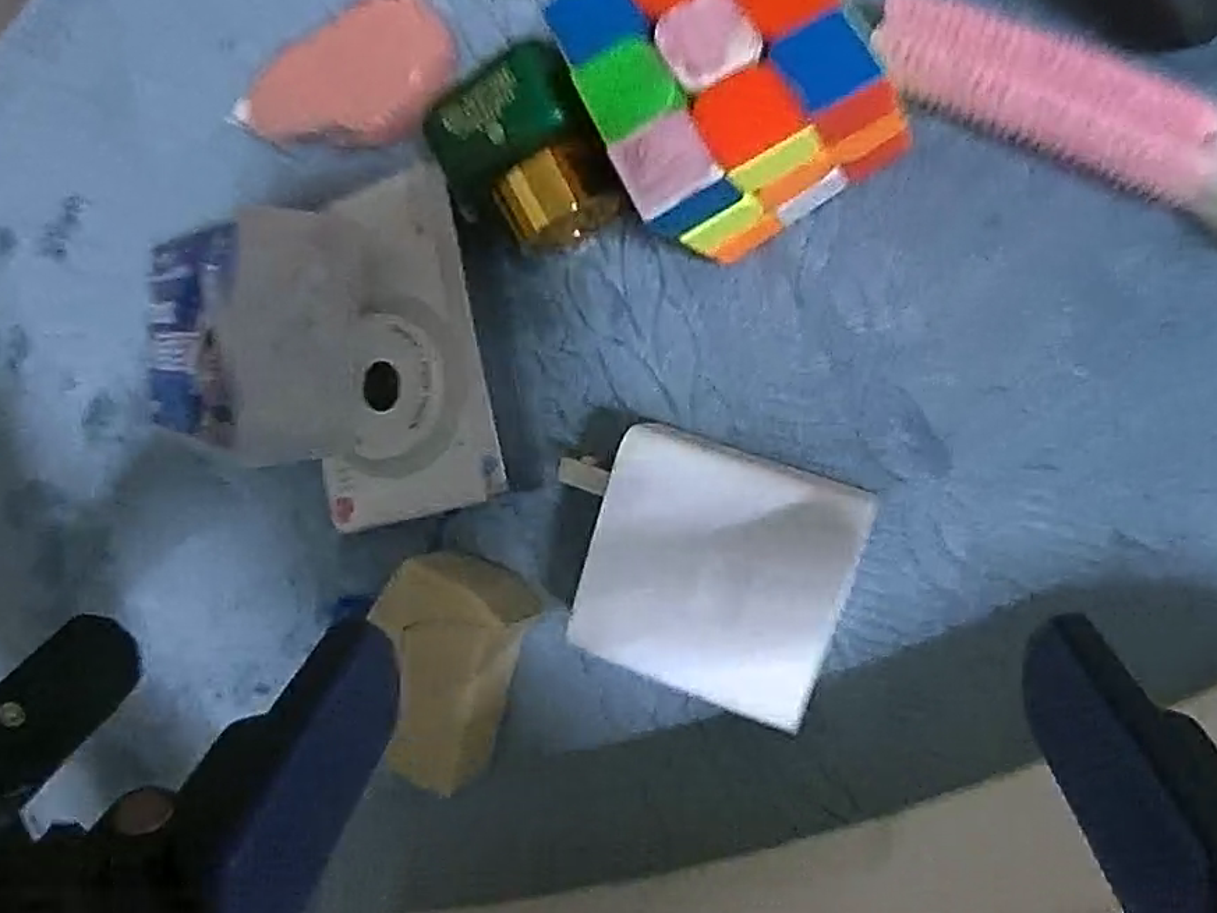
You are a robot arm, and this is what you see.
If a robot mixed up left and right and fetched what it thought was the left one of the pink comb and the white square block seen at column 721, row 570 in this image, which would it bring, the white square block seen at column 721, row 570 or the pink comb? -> The pink comb
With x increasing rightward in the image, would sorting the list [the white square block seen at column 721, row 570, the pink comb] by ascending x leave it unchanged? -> Yes
